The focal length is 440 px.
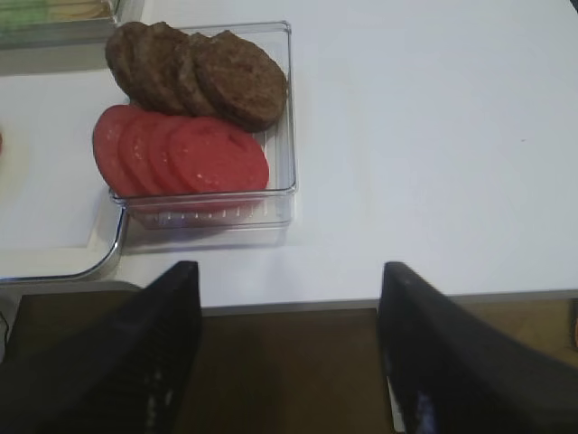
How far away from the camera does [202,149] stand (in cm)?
34.3

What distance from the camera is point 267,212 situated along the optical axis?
0.345 meters

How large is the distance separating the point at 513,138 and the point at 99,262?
0.347 meters

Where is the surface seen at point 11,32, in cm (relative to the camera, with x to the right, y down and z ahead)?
(-27.9, -17.0, 44.1)

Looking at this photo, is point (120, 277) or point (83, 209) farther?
point (83, 209)

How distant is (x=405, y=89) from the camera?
0.421 meters

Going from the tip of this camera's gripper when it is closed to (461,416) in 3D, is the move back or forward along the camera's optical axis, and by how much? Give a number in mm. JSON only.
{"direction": "back", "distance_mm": 42}

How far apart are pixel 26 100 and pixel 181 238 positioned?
0.775 feet

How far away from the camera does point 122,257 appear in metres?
0.338

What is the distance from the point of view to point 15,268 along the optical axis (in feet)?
1.098

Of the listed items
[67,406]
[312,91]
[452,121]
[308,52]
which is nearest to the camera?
[67,406]

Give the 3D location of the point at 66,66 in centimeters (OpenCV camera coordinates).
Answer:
(-23.1, -14.0, 45.7)

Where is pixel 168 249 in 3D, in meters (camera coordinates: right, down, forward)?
(-0.095, 0.035, 0.341)

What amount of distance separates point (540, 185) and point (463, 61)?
0.505 ft

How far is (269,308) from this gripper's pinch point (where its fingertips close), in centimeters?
20.0

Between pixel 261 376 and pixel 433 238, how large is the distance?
0.889 metres

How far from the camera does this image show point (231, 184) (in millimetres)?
340

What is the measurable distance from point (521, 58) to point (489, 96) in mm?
66

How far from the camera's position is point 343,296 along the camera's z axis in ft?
1.025

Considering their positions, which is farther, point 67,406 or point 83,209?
point 83,209

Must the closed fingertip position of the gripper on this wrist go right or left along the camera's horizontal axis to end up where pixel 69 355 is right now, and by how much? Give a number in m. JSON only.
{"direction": "left", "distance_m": 0.035}

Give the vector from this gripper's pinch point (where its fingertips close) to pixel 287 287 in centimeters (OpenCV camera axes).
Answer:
(-0.2, 3.6, 19.5)

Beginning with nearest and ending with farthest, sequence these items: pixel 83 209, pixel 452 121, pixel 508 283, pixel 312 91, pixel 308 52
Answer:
pixel 508 283 → pixel 83 209 → pixel 452 121 → pixel 312 91 → pixel 308 52

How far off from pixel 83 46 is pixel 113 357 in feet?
1.466

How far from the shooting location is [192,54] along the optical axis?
37.3 cm

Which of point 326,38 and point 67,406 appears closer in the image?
point 67,406

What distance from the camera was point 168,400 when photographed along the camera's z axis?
3.94 inches
